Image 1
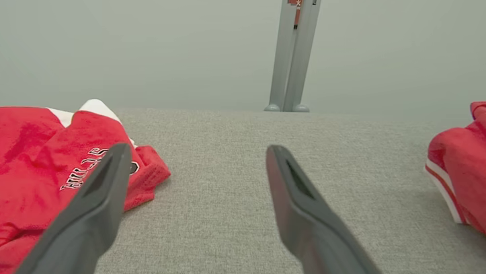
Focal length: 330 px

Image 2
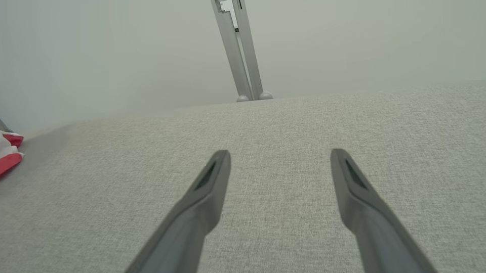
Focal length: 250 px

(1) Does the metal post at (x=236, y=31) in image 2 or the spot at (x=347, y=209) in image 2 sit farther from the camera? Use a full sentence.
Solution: Between the metal post at (x=236, y=31) in image 2 and the spot at (x=347, y=209) in image 2, the more distant from the lens is the metal post at (x=236, y=31) in image 2.
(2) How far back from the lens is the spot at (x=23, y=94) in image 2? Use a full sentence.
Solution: The depth of the spot at (x=23, y=94) in image 2 is 90.6 cm.
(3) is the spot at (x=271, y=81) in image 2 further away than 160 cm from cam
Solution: nope
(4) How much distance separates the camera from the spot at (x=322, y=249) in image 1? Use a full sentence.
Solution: The photo places the spot at (x=322, y=249) in image 1 at a depth of 7.5 cm.
